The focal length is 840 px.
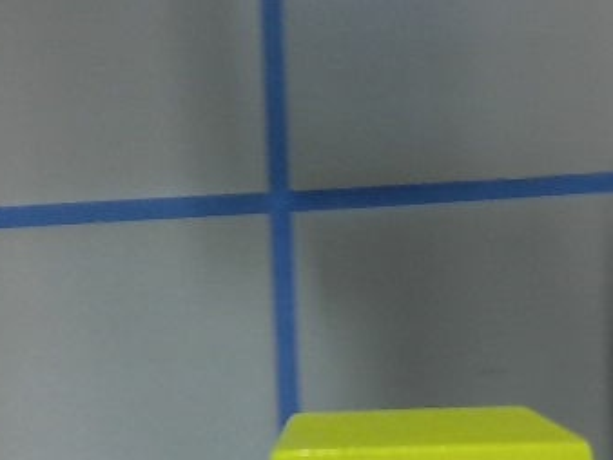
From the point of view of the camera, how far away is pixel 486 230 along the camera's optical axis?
0.39 meters

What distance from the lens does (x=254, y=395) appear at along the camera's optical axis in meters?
0.39

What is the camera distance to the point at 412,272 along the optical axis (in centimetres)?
39.3

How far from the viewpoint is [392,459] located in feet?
0.43

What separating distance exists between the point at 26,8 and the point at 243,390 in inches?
7.94

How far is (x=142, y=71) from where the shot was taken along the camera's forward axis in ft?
1.30

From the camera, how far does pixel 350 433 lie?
0.14 m

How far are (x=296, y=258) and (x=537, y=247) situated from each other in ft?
0.38

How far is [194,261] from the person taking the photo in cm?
39.3

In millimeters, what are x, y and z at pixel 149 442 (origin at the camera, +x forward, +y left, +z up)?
(390, 72, -99)

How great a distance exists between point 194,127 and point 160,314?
0.288 feet

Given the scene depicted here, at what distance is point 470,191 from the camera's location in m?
0.40

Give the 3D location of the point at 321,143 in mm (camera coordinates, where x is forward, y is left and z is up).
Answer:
(394, -7, 40)

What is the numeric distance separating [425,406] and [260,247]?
108 millimetres

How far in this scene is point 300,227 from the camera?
393mm

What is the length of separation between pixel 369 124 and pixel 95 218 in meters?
0.13

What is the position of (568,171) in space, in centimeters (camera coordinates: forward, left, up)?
(39.5, -12.5, 2.8)

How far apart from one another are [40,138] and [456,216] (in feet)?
0.64
